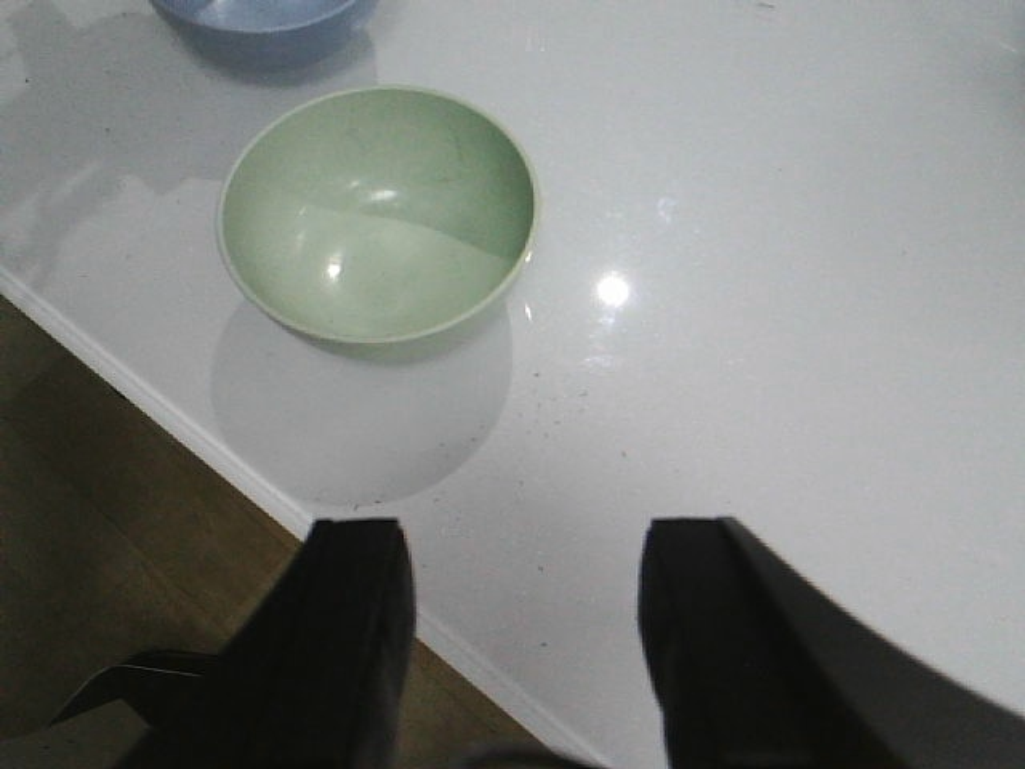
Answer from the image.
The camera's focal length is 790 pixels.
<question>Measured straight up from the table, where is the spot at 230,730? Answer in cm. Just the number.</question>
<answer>24.5</answer>
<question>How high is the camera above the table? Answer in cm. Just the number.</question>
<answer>32.6</answer>
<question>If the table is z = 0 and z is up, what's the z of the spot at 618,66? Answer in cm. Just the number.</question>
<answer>0.0</answer>
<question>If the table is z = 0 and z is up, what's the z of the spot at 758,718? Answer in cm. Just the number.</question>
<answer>24.5</answer>
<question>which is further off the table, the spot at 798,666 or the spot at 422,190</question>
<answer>spot at 798,666</answer>
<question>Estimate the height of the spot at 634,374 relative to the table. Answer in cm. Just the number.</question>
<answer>0.0</answer>
